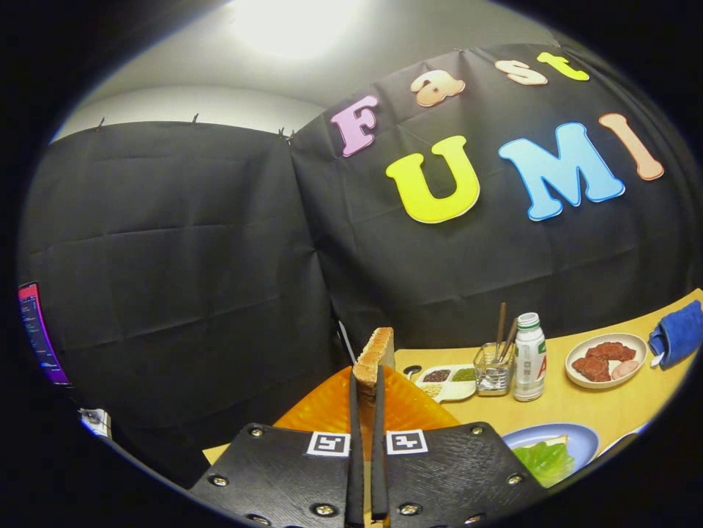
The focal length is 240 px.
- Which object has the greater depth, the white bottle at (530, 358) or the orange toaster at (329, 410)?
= white bottle
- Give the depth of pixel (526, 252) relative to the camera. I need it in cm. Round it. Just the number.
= 57
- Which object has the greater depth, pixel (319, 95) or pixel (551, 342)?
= pixel (319, 95)
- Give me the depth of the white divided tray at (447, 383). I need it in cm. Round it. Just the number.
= 45
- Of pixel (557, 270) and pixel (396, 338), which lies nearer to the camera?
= pixel (557, 270)
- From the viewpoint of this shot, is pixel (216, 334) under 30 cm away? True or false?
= False
